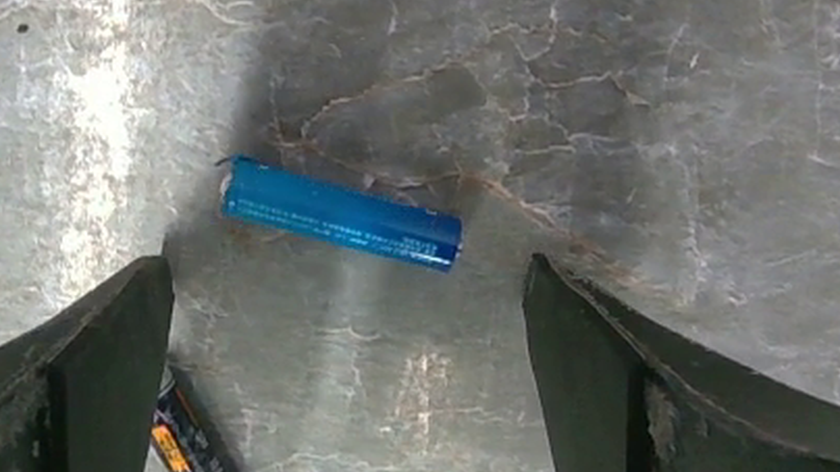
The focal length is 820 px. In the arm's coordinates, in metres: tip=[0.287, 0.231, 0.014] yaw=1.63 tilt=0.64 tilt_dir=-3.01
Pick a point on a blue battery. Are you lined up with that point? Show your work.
Blue battery: at (260, 194)
Spot straight below the gripper: (345, 267)
Offset right in the picture ~ -0.014 m
Offset up in the picture ~ 0.016 m
Picture right, in the arm's axes = (cos(yaw), sin(yaw)) = (cos(1.63), sin(1.63)) = (-0.059, 0.998)
Picture up, in the arm's axes = (-sin(yaw), cos(yaw)) = (-0.998, -0.059)
Move = offset right * picture right + offset up * picture up = -0.014 * (-0.059, 0.998) + 0.016 * (-0.998, -0.059) = (-0.015, -0.015) m
Goal = tip + move = (0.287, 0.231) + (-0.015, -0.015) = (0.272, 0.216) m
Distance to move = sqrt((-0.015)**2 + (-0.015)**2) = 0.021 m
Lined up (within 0.02 m)? 0.021 >= 0.02, so no
